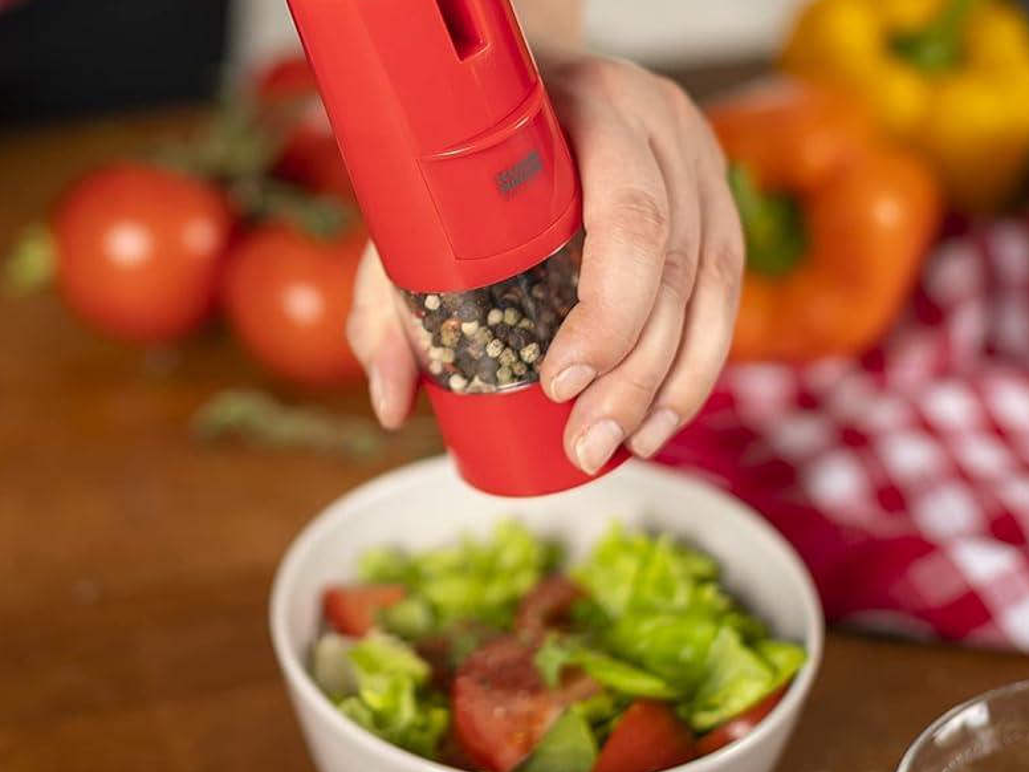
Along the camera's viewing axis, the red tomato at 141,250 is 91.8 cm out.
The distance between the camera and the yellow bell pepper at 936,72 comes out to 102.5 cm.
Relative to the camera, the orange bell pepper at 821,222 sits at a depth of 94.2 cm.
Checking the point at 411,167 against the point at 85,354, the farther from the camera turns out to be the point at 85,354.
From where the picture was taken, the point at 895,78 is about 102.8 cm away.
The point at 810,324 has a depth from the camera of 92.9 cm.
